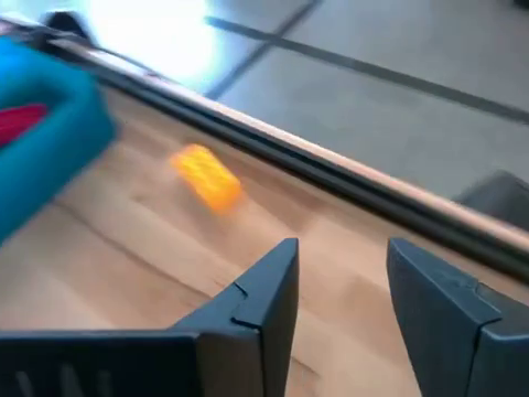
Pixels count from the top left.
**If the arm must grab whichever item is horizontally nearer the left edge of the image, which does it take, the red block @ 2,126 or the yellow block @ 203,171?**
the red block

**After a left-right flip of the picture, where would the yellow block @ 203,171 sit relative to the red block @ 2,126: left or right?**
left

